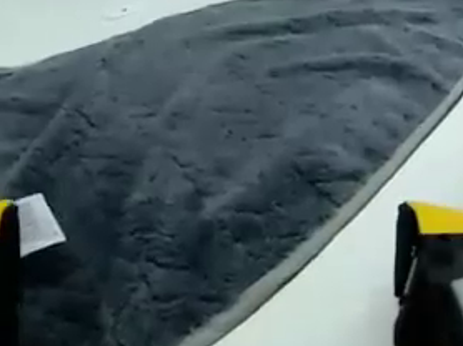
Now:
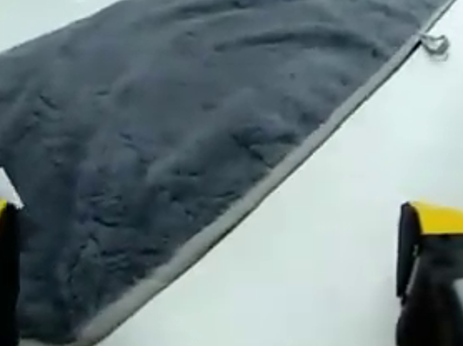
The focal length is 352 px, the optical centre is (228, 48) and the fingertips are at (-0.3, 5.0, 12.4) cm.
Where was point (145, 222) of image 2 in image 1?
[202, 264]
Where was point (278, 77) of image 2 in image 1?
[338, 107]
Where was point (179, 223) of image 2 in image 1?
[240, 267]
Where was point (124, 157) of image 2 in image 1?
[179, 189]
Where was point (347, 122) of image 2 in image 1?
[410, 159]
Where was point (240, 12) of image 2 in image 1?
[292, 37]
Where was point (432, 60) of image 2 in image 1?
out of view
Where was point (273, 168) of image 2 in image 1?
[341, 208]
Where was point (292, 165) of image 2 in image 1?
[359, 204]
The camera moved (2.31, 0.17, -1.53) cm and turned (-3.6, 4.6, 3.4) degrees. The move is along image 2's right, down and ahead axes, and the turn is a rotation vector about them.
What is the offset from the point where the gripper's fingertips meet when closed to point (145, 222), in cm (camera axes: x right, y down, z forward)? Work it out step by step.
Match in image 1: (202, 264)
Lens distortion: too large to triangulate
Depth by eye ≈ 15.1 cm
Right of the camera ≈ -4.0 cm
Down from the camera ≈ 8.4 cm
Offset = (right, down, depth) − fingertips = (-4.0, 8.4, 15.1) − (-0.3, 5.0, 12.4) = (-3.7, 3.4, 2.7) cm
Between the fingers? no
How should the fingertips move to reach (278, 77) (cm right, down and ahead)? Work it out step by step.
Match in image 1: (338, 107)
Lens distortion: too large to triangulate
Depth by eye ≈ 25.3 cm
Right of the camera = (x − centre x) × depth / focal length = (278 − 228) × 25.3 / 352 = 3.6 cm
Down from the camera = (y − centre y) × depth / focal length = (77 − 48) × 25.3 / 352 = 2.1 cm
Offset = (right, down, depth) − fingertips = (3.6, 2.1, 25.3) − (-0.3, 5.0, 12.4) = (3.9, -2.9, 12.9) cm
Between the fingers? no
